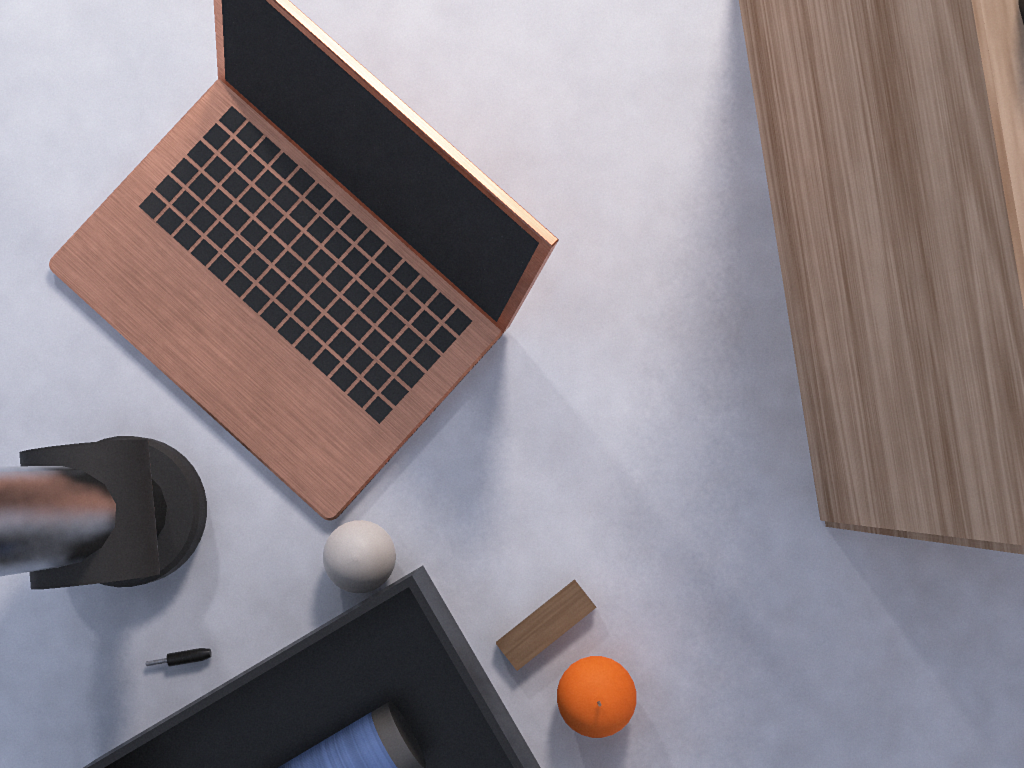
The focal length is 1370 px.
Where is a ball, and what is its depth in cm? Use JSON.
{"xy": [359, 556], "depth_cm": 104.4}
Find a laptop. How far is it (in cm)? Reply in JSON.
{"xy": [307, 256], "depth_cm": 110.4}
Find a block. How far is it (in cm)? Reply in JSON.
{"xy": [545, 625], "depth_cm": 108.1}
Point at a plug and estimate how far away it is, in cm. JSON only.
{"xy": [183, 657], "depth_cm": 108.4}
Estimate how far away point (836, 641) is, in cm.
109.4
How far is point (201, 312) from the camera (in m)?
1.102
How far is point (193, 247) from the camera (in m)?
1.106
